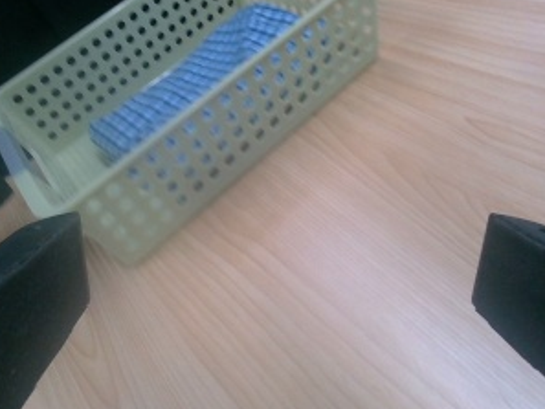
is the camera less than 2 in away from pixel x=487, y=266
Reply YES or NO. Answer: NO
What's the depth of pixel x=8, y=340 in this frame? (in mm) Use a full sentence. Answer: From the viewpoint of this photo, pixel x=8, y=340 is 60 mm away.
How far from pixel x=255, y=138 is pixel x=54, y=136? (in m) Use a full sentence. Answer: Measured in 3D, the distance from pixel x=54, y=136 to pixel x=255, y=138 is 0.227 m.
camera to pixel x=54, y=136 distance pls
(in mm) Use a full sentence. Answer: In camera coordinates, pixel x=54, y=136 has a depth of 385 mm.
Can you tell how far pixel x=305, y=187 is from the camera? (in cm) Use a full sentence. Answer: Pixel x=305, y=187 has a depth from the camera of 28.3 cm.
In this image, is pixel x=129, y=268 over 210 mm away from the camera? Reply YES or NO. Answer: YES
